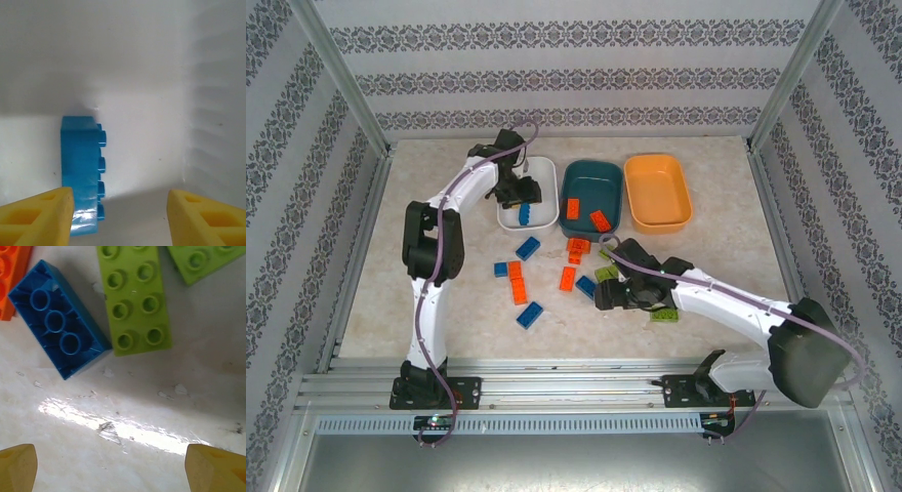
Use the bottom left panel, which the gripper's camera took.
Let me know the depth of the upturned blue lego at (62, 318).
13.5 cm
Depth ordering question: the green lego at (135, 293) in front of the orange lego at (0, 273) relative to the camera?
Yes
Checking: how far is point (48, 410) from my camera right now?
16.1 cm
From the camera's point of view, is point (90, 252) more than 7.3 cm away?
Yes
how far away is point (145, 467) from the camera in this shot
15.1 cm
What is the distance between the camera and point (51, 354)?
13.1 cm
